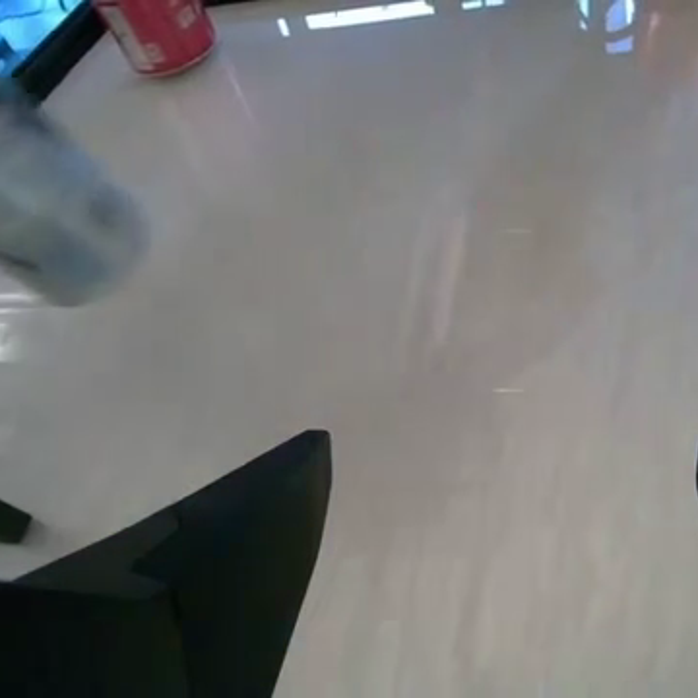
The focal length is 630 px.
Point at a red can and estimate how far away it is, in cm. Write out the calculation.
Pixel: (161, 28)
Edges: (117, 37), (214, 37)
Size in the image = 214 - 117 = 97 px
True size: about 6.4 cm
Depth = focal length * true size / size in the image = 630 * 6.4 / 97 = 41.6 cm
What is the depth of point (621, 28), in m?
0.380
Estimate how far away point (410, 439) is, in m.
0.240
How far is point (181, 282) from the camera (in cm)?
31.9
